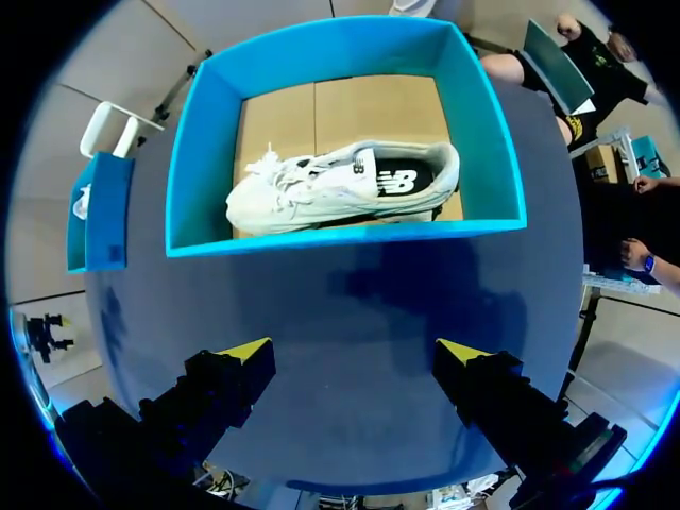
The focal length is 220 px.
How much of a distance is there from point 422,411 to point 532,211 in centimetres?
39.7

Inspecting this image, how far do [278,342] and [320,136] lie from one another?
0.329 meters

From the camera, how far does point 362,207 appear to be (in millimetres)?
204

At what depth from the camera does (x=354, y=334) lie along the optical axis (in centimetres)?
31.7

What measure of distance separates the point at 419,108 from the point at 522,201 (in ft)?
0.763

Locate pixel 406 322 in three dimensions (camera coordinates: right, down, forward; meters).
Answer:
(0.075, 0.089, 0.311)

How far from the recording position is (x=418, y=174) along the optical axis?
0.249 meters

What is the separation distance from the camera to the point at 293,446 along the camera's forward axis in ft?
1.118

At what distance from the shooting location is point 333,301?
31.7 cm

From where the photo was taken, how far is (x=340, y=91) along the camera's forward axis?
11.58 inches

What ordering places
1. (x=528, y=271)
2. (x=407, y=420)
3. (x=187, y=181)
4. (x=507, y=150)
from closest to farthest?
(x=507, y=150)
(x=187, y=181)
(x=528, y=271)
(x=407, y=420)

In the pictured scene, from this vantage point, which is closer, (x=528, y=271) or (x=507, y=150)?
(x=507, y=150)

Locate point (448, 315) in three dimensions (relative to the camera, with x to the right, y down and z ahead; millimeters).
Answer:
(141, 80, 307)

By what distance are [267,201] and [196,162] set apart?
0.427ft

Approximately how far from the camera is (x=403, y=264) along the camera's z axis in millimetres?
307

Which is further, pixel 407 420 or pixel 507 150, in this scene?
pixel 407 420

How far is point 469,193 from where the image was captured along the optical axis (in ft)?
0.875

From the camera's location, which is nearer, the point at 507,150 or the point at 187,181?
the point at 507,150

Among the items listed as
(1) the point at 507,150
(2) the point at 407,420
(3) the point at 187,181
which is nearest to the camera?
(1) the point at 507,150

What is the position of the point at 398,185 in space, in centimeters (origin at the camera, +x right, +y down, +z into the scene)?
(5.3, -9.1, 25.3)

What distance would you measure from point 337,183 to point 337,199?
0.019 metres

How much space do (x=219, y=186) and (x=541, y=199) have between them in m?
0.536

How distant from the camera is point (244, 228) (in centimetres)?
25.7
